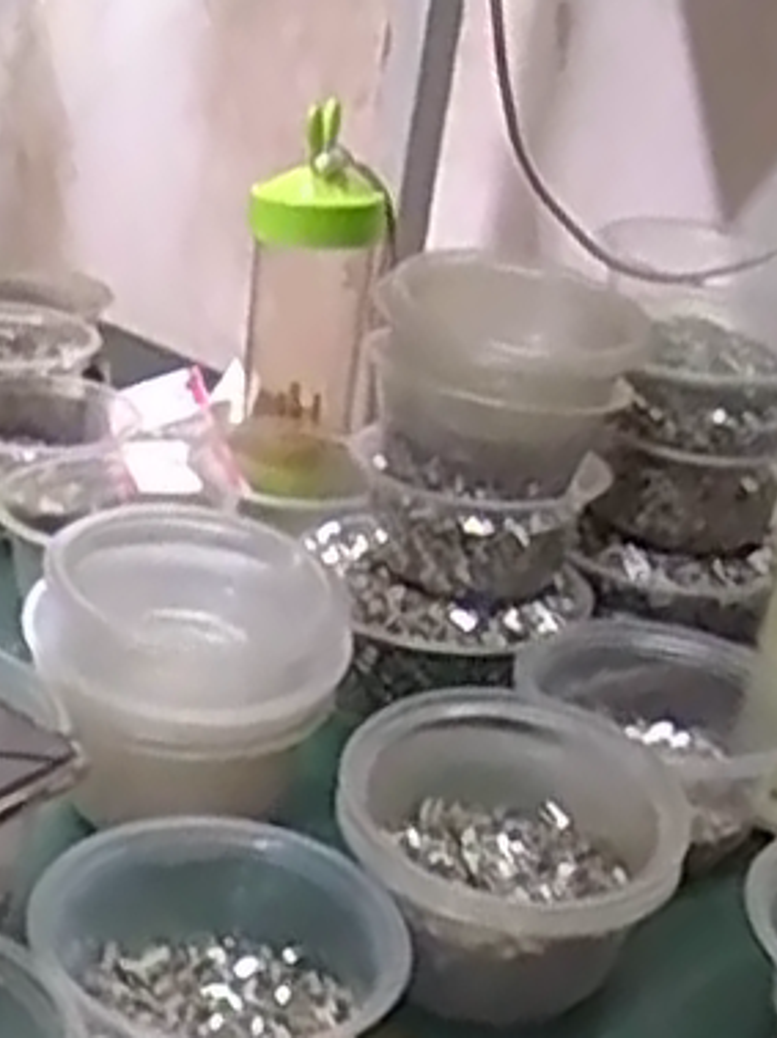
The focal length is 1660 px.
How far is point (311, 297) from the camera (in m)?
0.893
